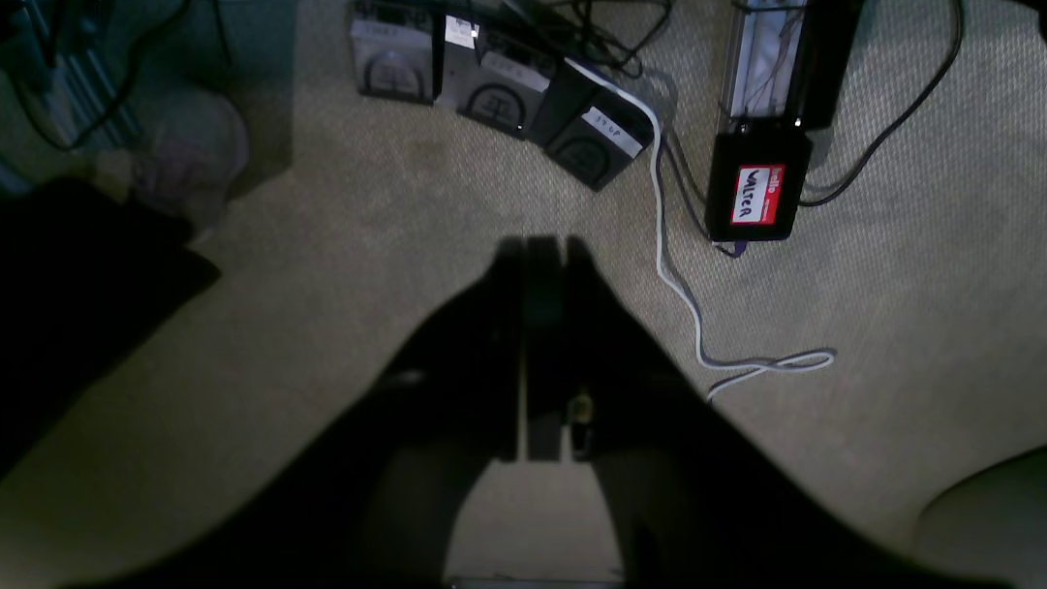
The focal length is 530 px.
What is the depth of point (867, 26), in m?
0.60
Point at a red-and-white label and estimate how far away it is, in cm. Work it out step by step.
Position in the image: (757, 189)
Edge pixels: (751, 223), (762, 164)
Size in the image = √((762 - 751)² + (223 - 164)²) = 60 px
Actual size ≈ 7.0 cm
Depth = focal length × actual size / size in the image = 530 × 7.0 / 60 = 61.8 cm
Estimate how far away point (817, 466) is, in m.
1.09
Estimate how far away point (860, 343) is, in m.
0.89
